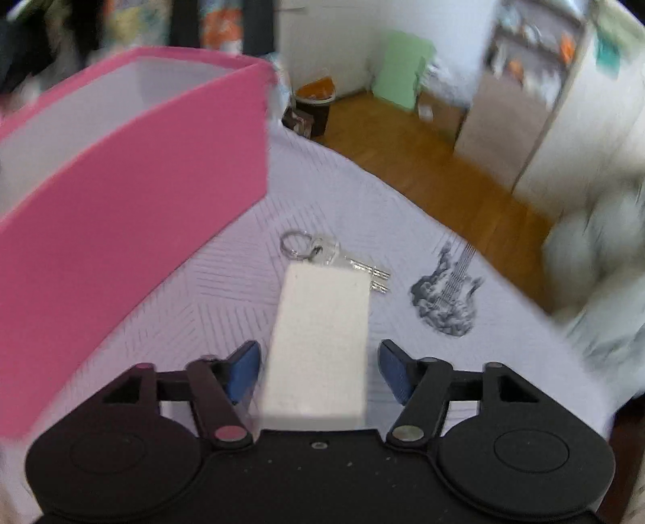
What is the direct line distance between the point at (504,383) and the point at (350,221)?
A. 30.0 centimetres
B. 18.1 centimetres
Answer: B
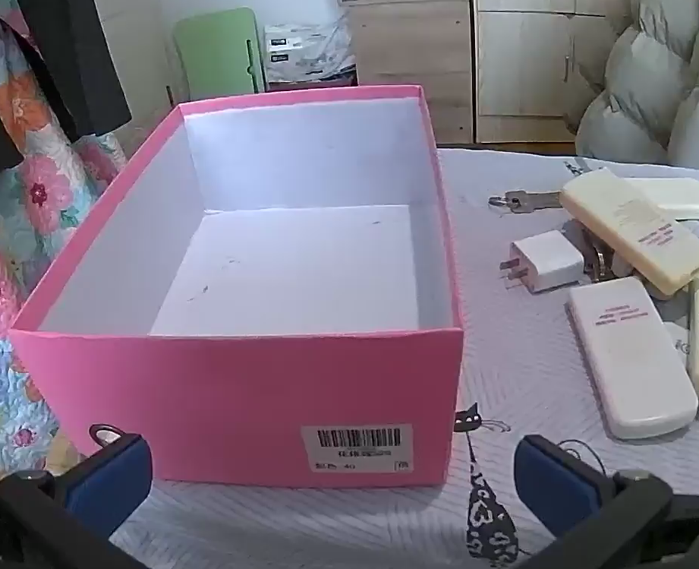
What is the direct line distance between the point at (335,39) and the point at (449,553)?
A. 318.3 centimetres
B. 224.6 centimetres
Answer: B
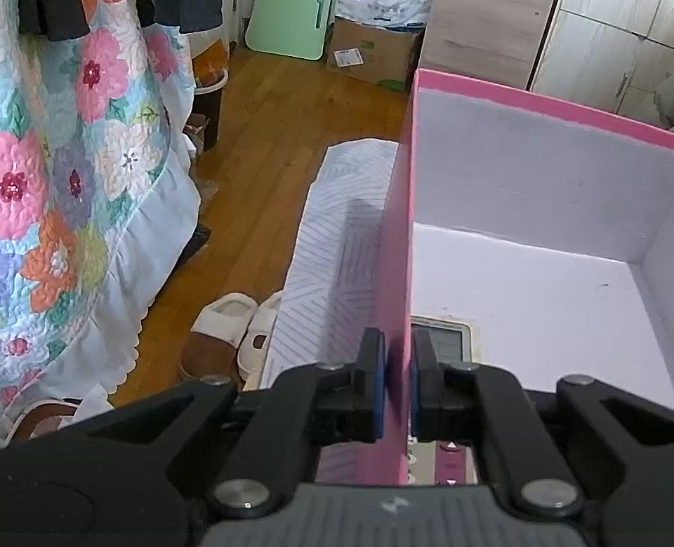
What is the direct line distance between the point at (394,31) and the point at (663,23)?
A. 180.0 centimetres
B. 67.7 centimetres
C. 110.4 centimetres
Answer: C
